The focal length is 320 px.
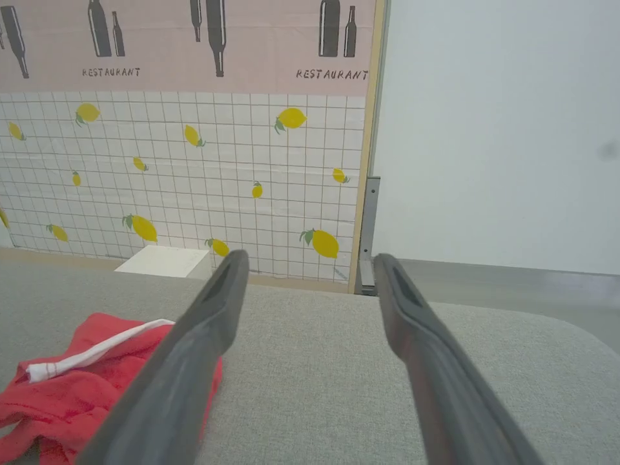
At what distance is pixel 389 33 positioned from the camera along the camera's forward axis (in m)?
0.878

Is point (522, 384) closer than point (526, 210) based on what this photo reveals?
Yes

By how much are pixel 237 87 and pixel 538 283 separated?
47.17 inches

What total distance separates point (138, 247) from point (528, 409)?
1107 mm

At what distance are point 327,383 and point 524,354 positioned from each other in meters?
0.239

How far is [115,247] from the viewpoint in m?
1.080

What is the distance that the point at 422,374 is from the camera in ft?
0.236

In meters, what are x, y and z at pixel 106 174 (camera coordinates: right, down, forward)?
(-0.631, -0.180, 0.964)

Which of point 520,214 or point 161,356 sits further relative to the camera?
point 520,214

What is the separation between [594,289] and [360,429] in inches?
50.74

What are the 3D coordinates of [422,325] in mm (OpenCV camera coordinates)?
(28, 23, 81)

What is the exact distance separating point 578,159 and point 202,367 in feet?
4.093

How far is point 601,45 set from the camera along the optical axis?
838 mm

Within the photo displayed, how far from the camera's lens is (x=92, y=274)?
49.6 cm

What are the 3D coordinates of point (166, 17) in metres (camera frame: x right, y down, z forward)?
(-0.356, -0.535, 0.766)

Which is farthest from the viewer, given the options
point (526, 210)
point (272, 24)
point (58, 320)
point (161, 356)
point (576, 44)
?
point (526, 210)

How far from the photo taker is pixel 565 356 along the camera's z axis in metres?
0.378

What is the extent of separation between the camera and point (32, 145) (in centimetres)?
95.5

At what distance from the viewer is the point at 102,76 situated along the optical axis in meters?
0.840

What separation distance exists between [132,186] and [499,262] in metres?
1.250

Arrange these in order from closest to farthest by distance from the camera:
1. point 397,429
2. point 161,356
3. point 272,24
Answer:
point 161,356
point 397,429
point 272,24

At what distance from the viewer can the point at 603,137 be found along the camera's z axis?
3.049 ft

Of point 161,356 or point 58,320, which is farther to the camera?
point 58,320
